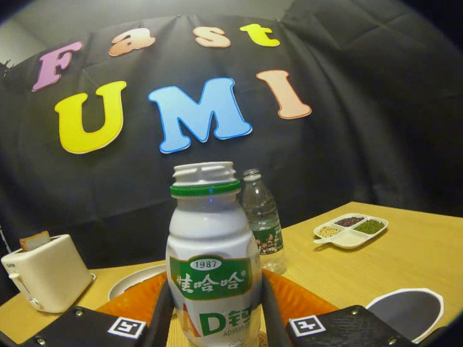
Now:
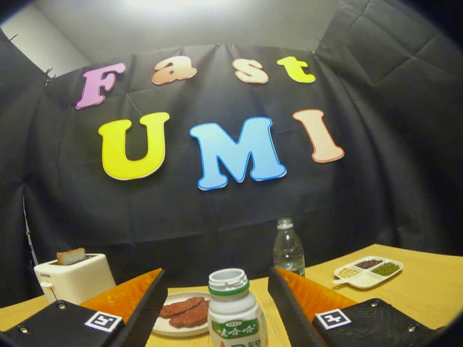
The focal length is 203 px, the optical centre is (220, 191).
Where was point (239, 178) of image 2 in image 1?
[203, 138]
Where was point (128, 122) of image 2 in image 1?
[84, 95]
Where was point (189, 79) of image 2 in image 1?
[147, 47]
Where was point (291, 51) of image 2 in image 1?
[255, 19]
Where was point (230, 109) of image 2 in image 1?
[190, 73]
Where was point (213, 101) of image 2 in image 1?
[173, 66]
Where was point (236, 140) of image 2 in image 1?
[197, 101]
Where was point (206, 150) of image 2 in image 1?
[166, 113]
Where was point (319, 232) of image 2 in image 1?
[291, 189]
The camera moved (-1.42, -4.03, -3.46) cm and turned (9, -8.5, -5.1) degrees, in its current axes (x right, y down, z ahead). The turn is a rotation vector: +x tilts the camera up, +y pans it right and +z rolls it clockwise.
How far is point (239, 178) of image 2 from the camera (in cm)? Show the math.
In image 1: (203, 138)
Lens distortion: too large to triangulate
Depth ≈ 72.3 cm
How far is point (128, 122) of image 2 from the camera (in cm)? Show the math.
In image 1: (84, 95)
Lens distortion: too large to triangulate
Depth ≈ 72.9 cm
